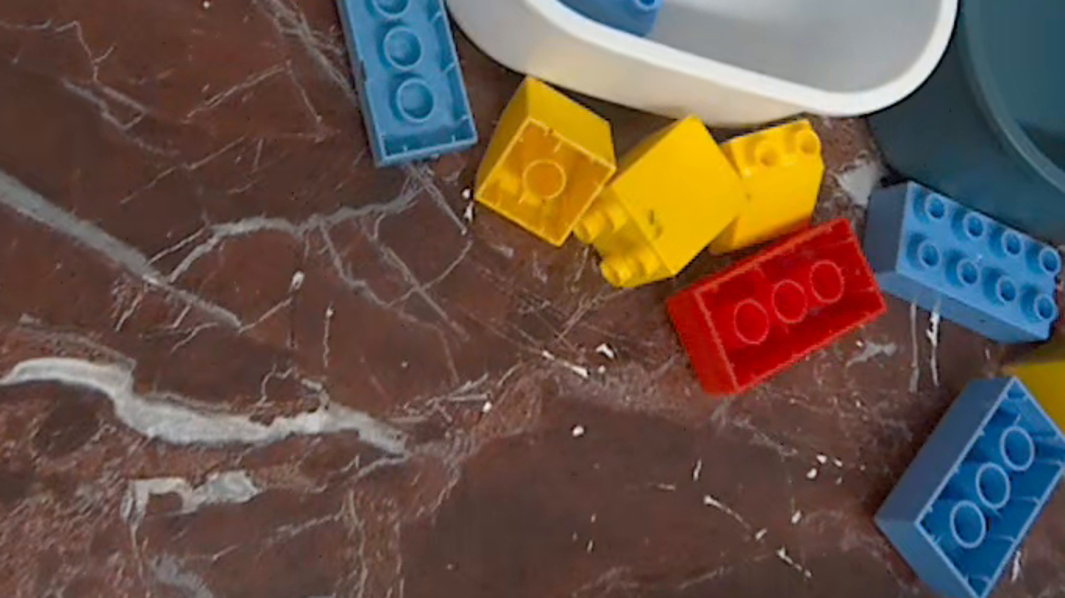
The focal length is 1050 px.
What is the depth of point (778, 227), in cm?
34.6
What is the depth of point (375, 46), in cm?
32.3
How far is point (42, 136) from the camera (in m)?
0.300
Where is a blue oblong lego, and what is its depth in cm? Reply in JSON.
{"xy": [959, 263], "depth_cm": 35.4}
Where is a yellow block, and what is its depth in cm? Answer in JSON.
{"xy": [667, 205], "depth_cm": 31.6}
